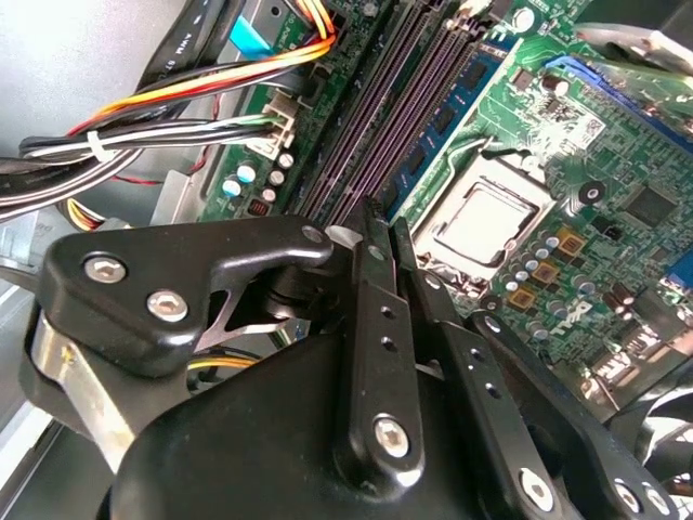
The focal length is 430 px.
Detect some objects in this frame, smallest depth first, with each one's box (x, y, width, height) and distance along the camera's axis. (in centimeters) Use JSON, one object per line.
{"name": "multicolored wire bundle", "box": [0, 0, 336, 231], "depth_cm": 12.4}
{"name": "blue RAM stick", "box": [385, 32, 136, 187], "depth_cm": 15.2}
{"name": "green motherboard", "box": [202, 0, 491, 369], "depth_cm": 19.8}

